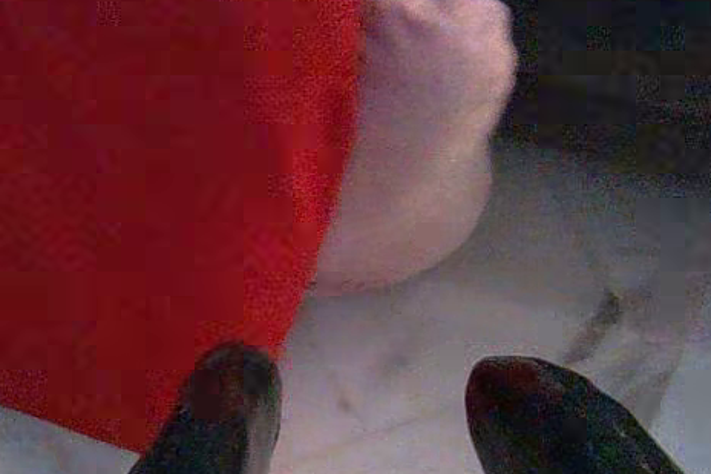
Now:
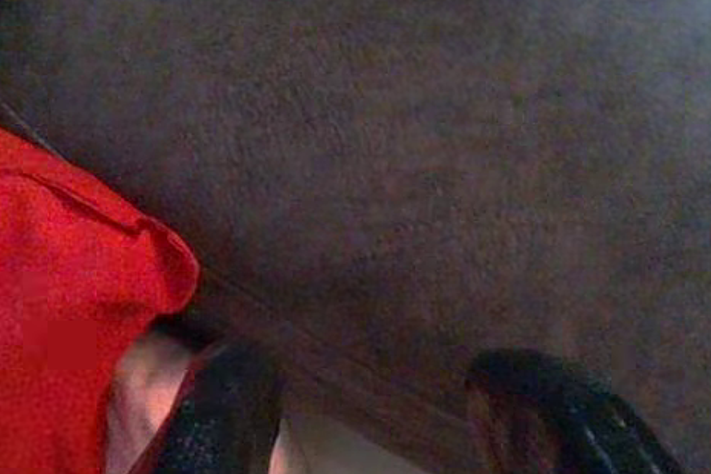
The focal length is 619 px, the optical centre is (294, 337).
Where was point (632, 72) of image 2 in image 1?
out of view
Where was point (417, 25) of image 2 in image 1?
out of view
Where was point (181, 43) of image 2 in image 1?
out of view
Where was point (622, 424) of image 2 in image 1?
on the gripper
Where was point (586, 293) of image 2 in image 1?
out of view
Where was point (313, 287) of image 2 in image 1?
out of view
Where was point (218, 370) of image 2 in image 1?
on the gripper
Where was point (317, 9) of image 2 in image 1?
out of view
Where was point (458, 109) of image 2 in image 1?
out of view
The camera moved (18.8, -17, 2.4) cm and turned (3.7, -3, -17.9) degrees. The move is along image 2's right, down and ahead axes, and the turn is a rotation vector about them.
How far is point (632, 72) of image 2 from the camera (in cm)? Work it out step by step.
Same point in image 1: out of view, so can't triangulate
Estimated depth: about 24.3 cm
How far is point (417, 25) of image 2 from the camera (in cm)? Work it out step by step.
Same point in image 1: out of view, so can't triangulate
Estimated depth: about 24.7 cm
